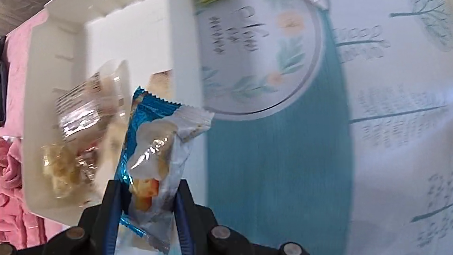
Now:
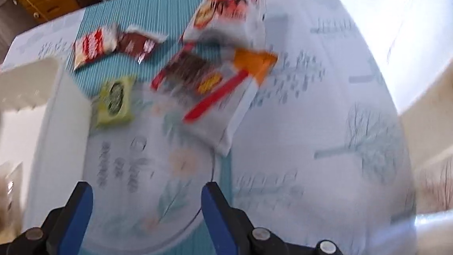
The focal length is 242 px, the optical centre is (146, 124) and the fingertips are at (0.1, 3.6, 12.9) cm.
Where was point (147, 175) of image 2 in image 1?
[261, 37]
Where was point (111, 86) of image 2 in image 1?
out of view
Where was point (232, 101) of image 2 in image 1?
out of view
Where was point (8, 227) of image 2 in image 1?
[125, 121]
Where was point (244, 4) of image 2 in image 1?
out of view
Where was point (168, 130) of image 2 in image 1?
out of view
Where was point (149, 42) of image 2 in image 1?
out of view
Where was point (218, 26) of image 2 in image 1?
out of view
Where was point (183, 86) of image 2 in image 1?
out of view
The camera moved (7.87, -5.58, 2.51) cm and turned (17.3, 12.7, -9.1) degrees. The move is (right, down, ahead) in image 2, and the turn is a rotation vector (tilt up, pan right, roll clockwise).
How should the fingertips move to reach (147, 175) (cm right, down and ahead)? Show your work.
Same point in image 1: (261, 37)
Lens distortion: too large to triangulate
Depth by eye ≈ 24.8 cm
Right of the camera ≈ 0.0 cm
Down from the camera ≈ 5.4 cm
Offset = (right, down, depth) - fingertips = (0.0, 5.4, 24.8) - (0.1, 3.6, 12.9) = (-0.1, 1.8, 11.9) cm
Would closing now pinch that exact spot? no
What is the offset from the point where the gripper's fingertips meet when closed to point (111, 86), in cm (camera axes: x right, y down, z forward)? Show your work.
Same point in image 1: out of view, so can't triangulate
Depth by eye ≈ 29.1 cm
Right of the camera = (x - centre x) · depth / focal length = (111 - 146) · 29.1 / 242 = -4.2 cm
Down from the camera = (y - centre y) · depth / focal length = (86 - 124) · 29.1 / 242 = -4.6 cm
Offset = (right, down, depth) - fingertips = (-4.2, -4.6, 29.1) - (0.1, 3.6, 12.9) = (-4.3, -8.2, 16.2) cm
Would closing now pinch that exact spot? no
